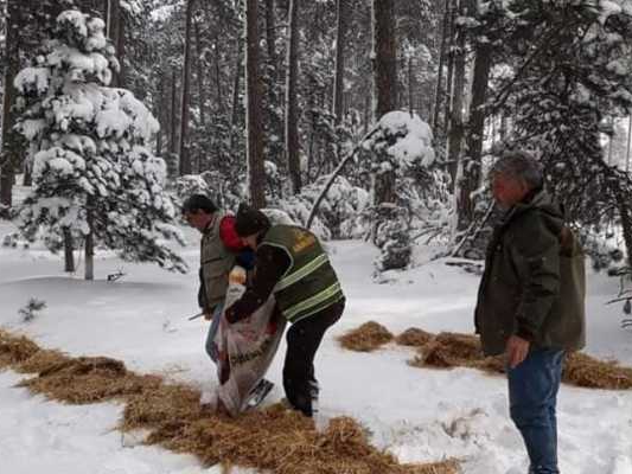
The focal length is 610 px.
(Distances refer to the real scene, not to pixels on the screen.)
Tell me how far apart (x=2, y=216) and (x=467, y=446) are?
1984cm

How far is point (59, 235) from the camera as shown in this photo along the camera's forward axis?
10044 mm

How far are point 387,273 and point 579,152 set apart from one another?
181 inches

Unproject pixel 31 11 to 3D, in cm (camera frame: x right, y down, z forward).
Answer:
(-731, -581, 1589)

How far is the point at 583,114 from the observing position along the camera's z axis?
650 centimetres

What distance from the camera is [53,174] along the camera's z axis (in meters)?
9.36

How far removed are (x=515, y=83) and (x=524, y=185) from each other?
4.65 m

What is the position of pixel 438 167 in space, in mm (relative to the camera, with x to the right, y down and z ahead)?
(2081, -1181, 10237)

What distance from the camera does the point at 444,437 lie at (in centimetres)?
394

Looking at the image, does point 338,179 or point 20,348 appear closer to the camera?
point 20,348

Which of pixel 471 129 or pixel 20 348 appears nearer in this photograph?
pixel 20 348

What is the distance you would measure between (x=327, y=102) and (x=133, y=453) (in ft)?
103

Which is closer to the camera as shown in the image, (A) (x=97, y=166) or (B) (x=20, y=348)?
(B) (x=20, y=348)

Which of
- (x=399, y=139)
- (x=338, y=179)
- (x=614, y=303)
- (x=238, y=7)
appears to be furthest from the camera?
(x=238, y=7)

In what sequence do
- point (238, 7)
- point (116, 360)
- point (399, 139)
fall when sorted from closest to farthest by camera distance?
point (116, 360) < point (399, 139) < point (238, 7)

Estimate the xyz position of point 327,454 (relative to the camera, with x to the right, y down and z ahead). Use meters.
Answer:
(0.07, 1.33, 3.71)

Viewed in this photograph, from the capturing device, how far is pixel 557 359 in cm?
310

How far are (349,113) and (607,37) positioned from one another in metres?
18.2

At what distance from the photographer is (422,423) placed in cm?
427

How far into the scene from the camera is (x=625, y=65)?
7.09 metres

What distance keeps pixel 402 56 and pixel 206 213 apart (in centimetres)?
2405

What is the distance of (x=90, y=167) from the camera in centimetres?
951

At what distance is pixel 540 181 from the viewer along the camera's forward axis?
3.07 meters
